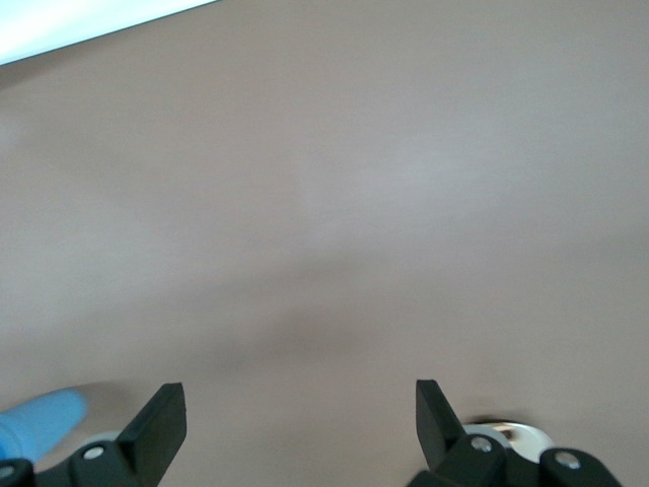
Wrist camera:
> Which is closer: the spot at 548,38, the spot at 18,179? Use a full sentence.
Between the spot at 548,38 and the spot at 18,179, the one that comes first in depth is the spot at 548,38.
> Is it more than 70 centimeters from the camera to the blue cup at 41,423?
no
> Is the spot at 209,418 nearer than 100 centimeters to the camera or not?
yes
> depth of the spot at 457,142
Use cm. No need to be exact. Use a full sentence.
The z-distance from the camera to the spot at 457,142 is 48 centimeters.
